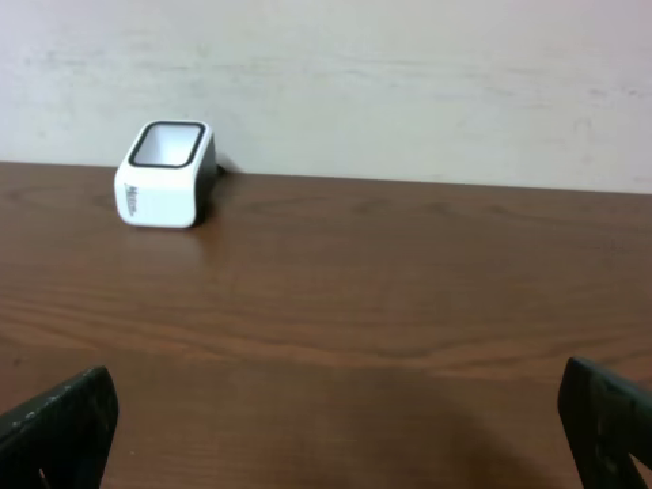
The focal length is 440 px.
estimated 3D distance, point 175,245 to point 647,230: 20.1 inches
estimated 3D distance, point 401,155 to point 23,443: 21.3 inches
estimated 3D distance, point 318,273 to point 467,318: 5.4 inches
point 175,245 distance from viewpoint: 18.0 inches
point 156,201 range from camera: 18.1 inches
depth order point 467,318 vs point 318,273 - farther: point 318,273
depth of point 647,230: 18.8 inches
